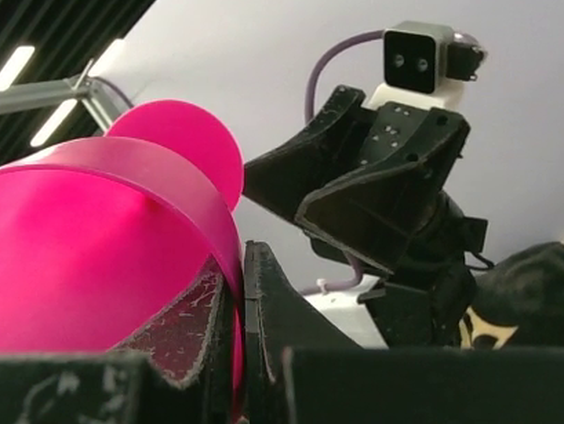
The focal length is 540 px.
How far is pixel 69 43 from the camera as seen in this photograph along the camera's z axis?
2.926 metres

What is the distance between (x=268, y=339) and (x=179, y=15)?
34.85 inches

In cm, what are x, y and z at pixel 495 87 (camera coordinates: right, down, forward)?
(28.2, -16.5, 71.3)

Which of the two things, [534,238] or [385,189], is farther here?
[534,238]

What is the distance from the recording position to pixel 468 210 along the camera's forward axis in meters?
0.778

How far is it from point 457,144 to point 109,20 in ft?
10.125

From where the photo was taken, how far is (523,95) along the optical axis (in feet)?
2.307

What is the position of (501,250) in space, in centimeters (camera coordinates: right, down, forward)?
(30.8, 5.3, 77.6)

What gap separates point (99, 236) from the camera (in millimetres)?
170

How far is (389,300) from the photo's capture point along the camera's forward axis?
43.1 cm

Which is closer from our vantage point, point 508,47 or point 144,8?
point 508,47

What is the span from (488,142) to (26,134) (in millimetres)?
3588

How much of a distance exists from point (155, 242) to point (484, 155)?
660 mm

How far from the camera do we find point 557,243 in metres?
0.726

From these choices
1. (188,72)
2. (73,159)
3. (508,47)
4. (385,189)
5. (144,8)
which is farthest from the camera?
(144,8)

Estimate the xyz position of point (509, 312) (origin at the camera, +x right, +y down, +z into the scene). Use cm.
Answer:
(27.4, 12.0, 66.9)

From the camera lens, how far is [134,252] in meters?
0.173

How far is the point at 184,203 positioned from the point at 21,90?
843 millimetres

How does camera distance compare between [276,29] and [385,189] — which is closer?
[385,189]

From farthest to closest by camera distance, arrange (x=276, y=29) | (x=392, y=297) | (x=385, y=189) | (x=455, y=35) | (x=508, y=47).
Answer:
(x=276, y=29)
(x=508, y=47)
(x=392, y=297)
(x=455, y=35)
(x=385, y=189)

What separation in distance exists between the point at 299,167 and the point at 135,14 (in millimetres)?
3168

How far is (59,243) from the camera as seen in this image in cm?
16.4

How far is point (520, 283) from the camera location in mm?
682
